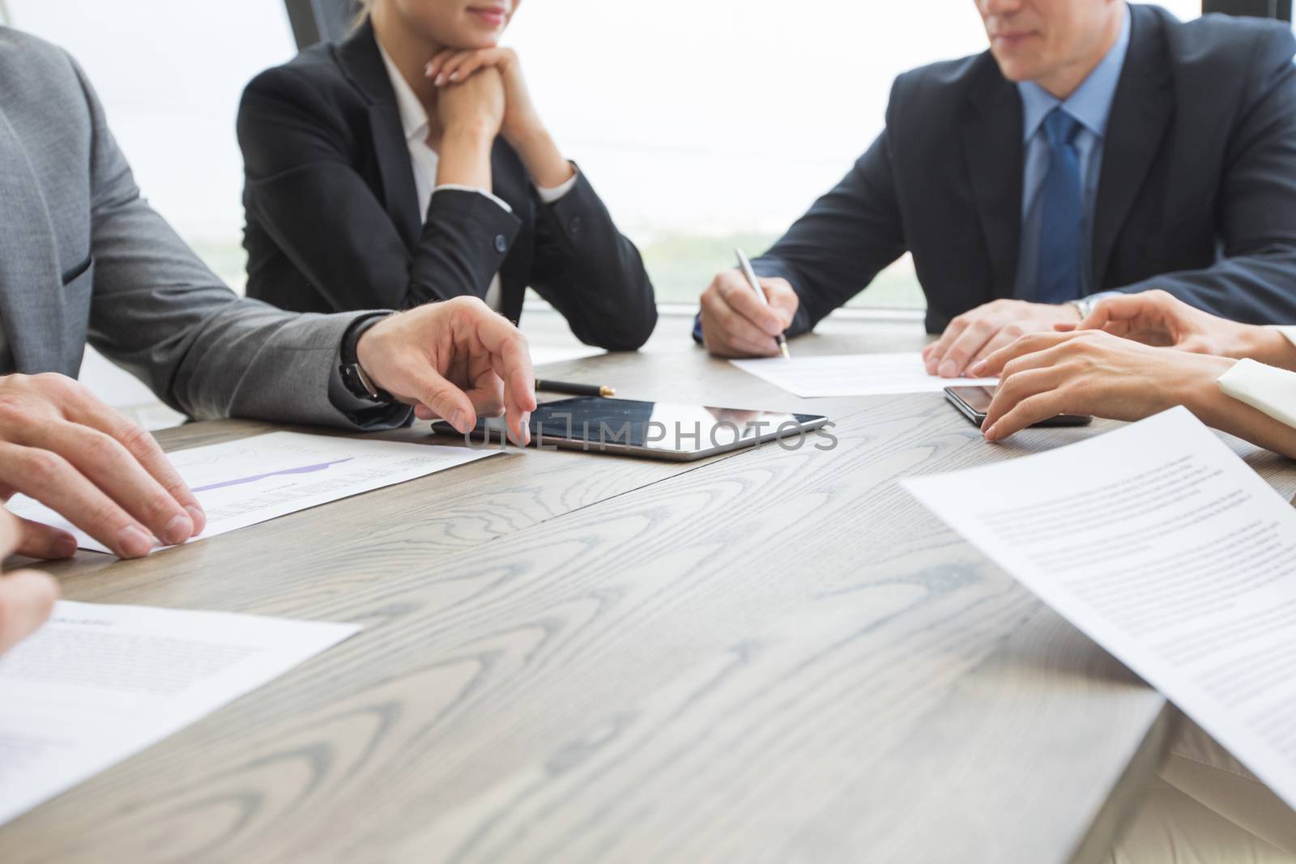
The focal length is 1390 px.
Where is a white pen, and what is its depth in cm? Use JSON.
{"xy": [760, 293], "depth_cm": 124.5}
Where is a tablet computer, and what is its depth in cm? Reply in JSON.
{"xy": [651, 427], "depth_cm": 88.1}
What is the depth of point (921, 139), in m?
1.502
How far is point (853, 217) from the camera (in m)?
1.581
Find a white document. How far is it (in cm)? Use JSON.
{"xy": [280, 478], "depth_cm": 80.8}
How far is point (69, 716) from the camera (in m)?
0.537
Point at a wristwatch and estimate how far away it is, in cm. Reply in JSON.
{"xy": [353, 362], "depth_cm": 93.4}
